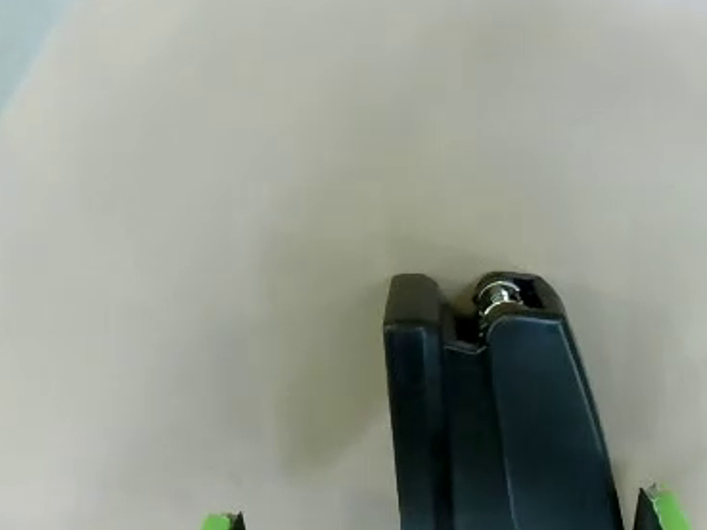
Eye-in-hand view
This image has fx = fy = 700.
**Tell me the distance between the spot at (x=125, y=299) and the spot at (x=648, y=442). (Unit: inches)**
Roughly 5.0 in.

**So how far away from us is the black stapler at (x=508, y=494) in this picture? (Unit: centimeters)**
Roughly 12.4 cm.

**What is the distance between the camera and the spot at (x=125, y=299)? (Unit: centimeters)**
Roughly 15.7 cm.

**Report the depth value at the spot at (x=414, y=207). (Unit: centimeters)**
Roughly 14.1 cm.

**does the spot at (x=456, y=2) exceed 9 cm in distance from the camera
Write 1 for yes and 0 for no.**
1

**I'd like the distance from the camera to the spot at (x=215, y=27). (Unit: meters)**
Roughly 0.138 m.

